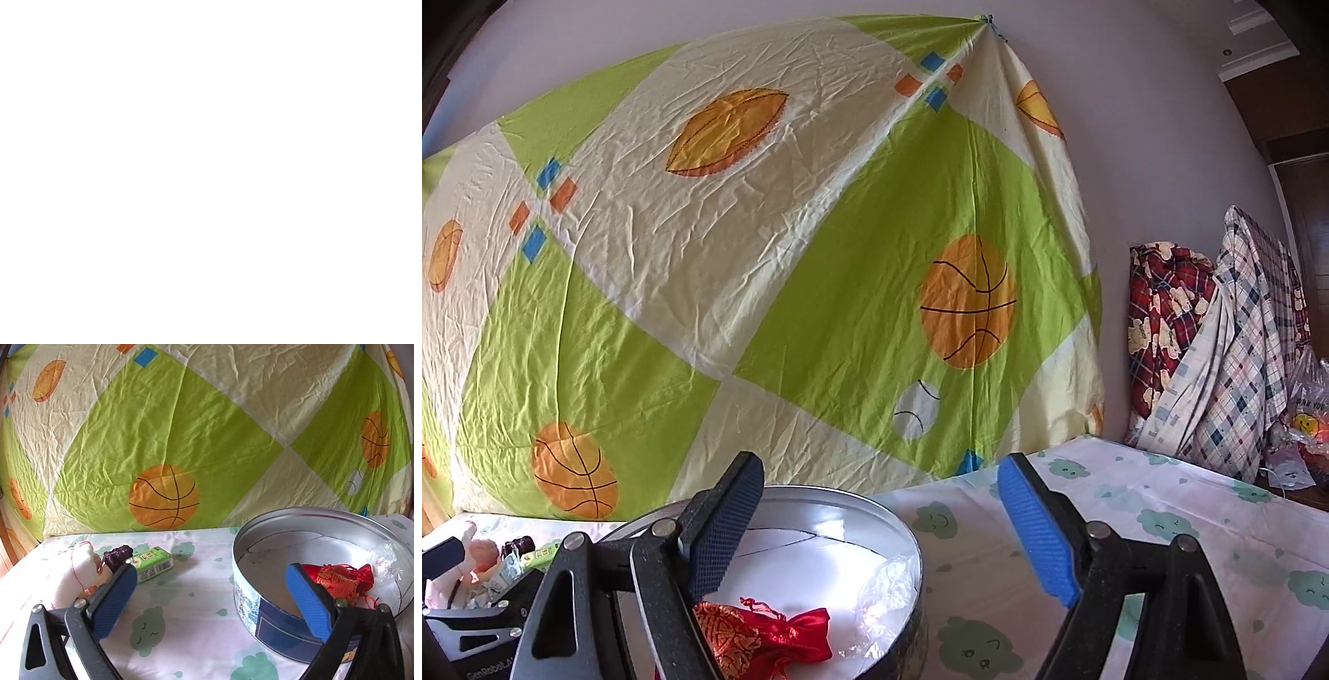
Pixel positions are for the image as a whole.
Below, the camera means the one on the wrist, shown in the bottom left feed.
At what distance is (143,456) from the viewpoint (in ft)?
1.000

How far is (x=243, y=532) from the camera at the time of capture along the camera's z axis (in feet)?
0.835

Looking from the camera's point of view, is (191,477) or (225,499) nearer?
(191,477)

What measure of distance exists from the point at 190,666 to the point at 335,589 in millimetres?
169

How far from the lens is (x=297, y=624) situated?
0.101 meters

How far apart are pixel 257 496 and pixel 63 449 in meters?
0.452

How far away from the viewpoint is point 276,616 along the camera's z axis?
0.116m

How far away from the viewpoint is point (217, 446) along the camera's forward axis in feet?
0.989

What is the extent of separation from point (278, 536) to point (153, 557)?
221mm

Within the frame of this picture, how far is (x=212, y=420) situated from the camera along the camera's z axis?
0.281 metres

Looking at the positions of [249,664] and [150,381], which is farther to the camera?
[150,381]

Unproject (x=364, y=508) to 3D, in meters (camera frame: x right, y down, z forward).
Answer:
(0.443, -0.013, 0.357)

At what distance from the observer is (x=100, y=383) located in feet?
0.798

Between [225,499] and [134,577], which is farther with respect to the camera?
[225,499]

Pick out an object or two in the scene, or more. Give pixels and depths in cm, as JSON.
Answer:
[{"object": "soft toy", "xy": [75, 577], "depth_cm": 14.3}, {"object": "tin", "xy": [275, 612], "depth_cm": 11.7}]

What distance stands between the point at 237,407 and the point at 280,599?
30.5 cm

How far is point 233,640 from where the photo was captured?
15.2 centimetres

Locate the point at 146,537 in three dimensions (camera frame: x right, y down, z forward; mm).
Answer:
(-137, 57, 386)
